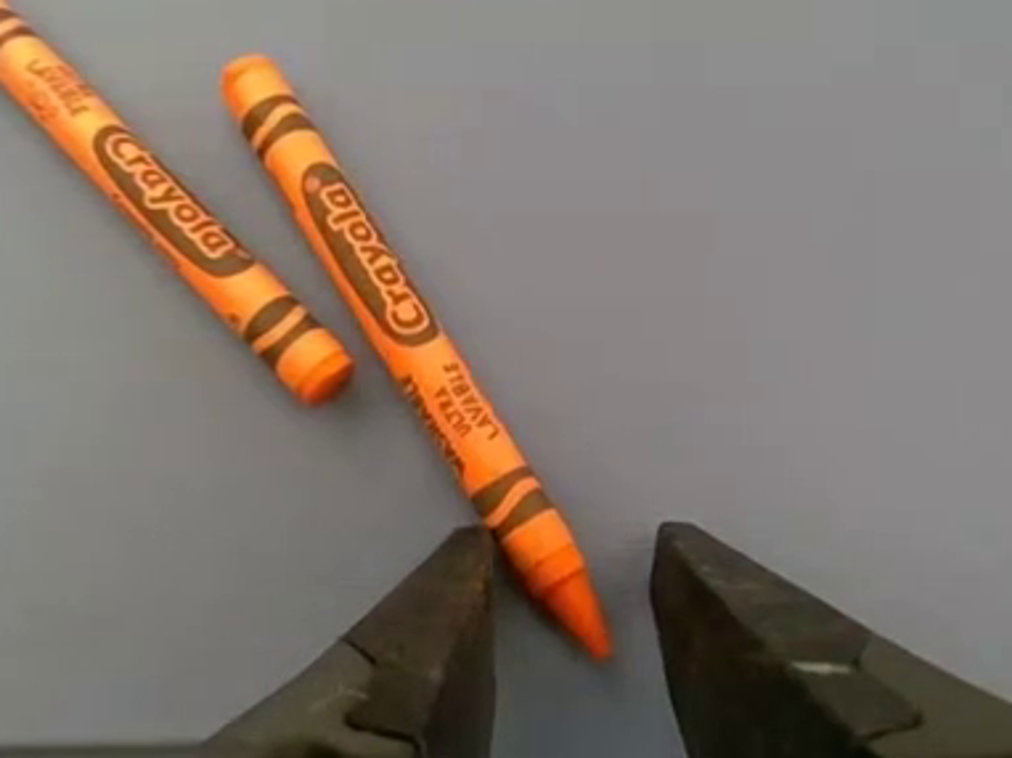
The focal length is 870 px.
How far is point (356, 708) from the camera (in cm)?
6.4
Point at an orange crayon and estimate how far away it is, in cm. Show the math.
Pixel: (419, 353)
Endpoints: (235, 61), (608, 656)
Apparent size = √((608 - 235)² + (656 - 61)²) = 702 px
Real size ≈ 9.4 cm
Depth = focal length × real size / apparent size = 870 × 9.4 / 702 = 11.6 cm
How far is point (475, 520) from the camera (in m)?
0.111
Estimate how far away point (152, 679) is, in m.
0.106
